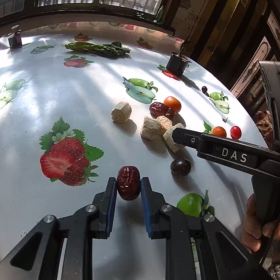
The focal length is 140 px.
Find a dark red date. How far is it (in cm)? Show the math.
Location: (128, 183)
Edge pixels: (128, 165), (128, 200)
Apparent size = 200 - 165 = 35 px
True size: about 3.1 cm
Depth = focal length * true size / apparent size = 140 * 3.1 / 35 = 12.4 cm
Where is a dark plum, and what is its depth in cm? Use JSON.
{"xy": [180, 166], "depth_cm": 15.6}
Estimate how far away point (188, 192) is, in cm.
15.9
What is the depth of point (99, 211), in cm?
7.9
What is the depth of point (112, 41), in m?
0.439
